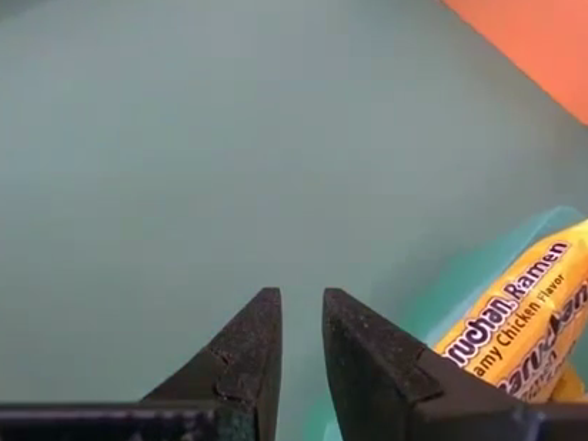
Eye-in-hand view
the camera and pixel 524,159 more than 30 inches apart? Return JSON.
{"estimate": false}
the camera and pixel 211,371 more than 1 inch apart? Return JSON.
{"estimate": true}
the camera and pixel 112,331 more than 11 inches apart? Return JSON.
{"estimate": false}
